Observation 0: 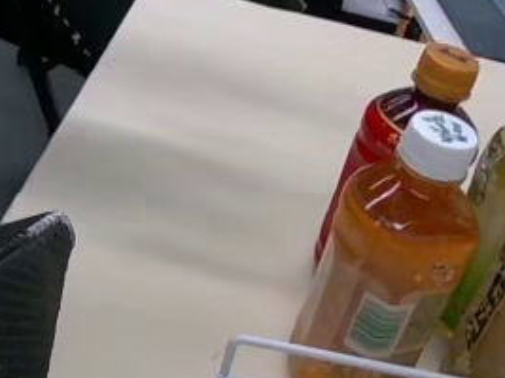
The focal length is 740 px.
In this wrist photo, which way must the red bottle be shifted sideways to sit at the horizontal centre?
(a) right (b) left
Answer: (b) left
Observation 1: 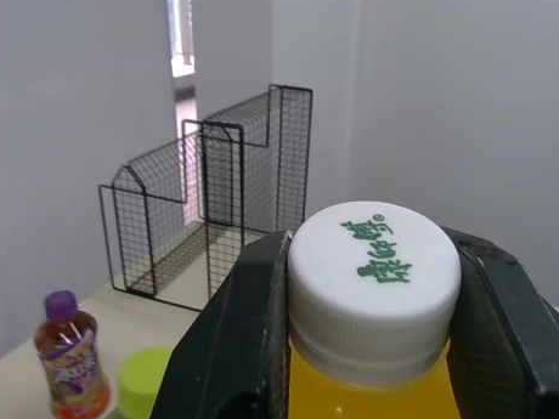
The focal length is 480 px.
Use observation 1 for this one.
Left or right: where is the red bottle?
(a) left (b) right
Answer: (a) left
